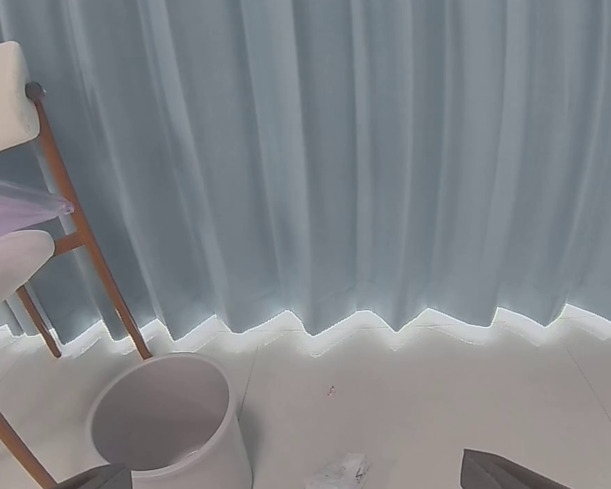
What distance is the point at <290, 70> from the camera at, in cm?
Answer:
60.9 cm.
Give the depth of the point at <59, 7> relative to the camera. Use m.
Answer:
0.604 m.
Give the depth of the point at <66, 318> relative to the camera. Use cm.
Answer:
85.9 cm.
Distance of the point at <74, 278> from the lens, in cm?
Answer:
83.4 cm.
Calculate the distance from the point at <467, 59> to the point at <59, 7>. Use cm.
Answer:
82.2 cm.
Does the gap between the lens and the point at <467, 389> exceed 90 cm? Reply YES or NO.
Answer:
NO.
